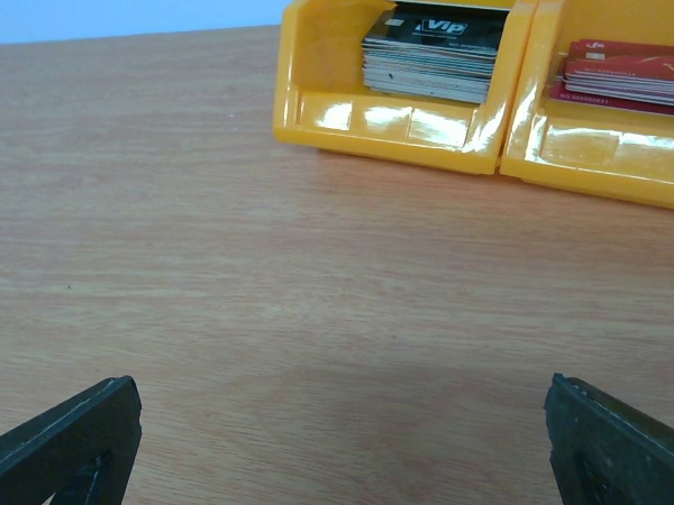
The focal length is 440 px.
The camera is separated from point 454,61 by 0.265 meters.
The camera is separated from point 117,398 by 0.087 meters.
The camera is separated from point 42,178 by 0.293 meters.
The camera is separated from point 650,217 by 0.203 meters.
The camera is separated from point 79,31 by 0.455 meters.
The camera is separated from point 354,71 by 0.287 meters.
